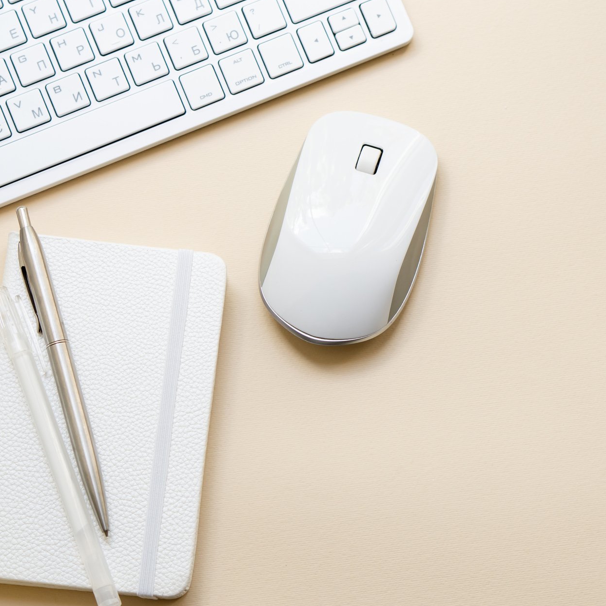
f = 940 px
From the viewpoint of this photo, the white wireless mouse is 385 millimetres away.
The segment joining the spot at pixel (550, 221) and the spacebar key at (84, 134) has a length of 210 millimetres.
The estimated depth of the spacebar key at (84, 134) from the camera is 412 millimetres.
Between the white notebook at (129, 420) and the spot at pixel (34, 506), the distance is 54 millimetres.
From the viewpoint of this photo, the white plastic pen at (54, 454) is 397 millimetres away.
Seen from the camera, the spot at pixel (550, 221) lies at a depth of 419 millimetres.
The silver metal pen at (60, 360) is at a depth of 399 millimetres.
The photo places the white notebook at a depth of 400 millimetres.
